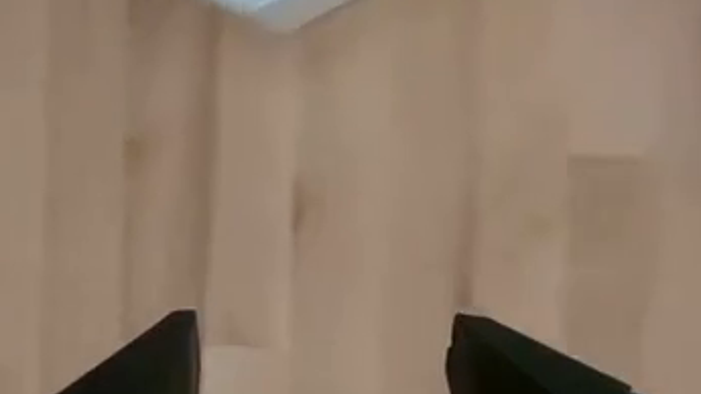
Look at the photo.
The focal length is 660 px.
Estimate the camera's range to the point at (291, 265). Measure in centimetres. 34.1cm
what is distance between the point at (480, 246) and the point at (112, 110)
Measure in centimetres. 20.5cm
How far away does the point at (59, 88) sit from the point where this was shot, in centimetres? 34.3cm
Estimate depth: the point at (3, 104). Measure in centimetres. 34.3cm
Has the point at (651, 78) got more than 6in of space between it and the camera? yep
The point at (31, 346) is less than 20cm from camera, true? nope
